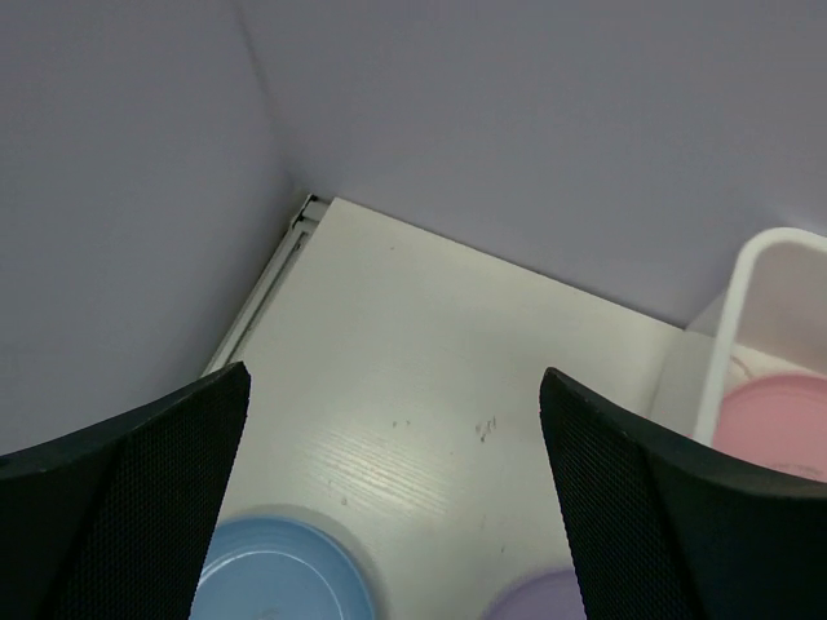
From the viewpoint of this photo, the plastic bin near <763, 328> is 443 millimeters away.
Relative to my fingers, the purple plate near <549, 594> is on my right.
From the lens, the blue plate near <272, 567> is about 422 millimeters away.
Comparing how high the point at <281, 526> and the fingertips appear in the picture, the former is lower.
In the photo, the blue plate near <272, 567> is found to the left of the gripper.
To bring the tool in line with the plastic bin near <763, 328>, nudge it right.
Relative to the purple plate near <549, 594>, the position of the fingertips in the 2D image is higher.
